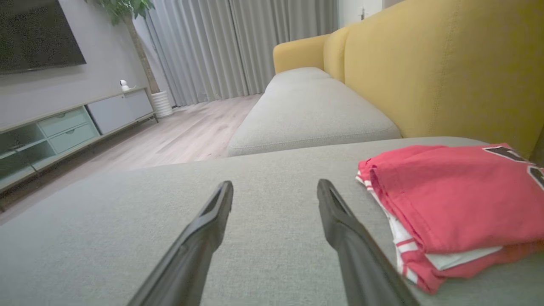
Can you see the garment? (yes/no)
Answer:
yes
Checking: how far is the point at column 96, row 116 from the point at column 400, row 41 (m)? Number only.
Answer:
2.605
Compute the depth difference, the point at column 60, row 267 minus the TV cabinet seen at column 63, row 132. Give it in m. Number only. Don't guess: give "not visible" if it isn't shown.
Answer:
-1.491
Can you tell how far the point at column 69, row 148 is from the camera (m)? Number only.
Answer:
1.801
